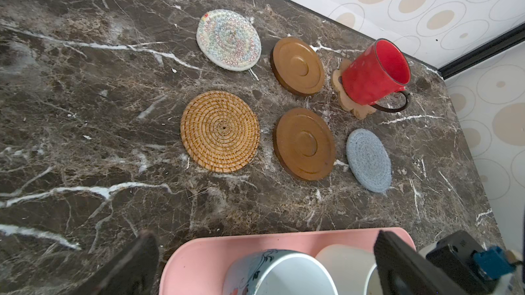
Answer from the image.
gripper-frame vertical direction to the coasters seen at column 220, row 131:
Down.
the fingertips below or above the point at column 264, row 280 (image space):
Above.
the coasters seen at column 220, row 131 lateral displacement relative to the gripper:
2 in left.
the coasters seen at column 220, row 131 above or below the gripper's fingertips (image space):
Above.
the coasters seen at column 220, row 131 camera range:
11 in.
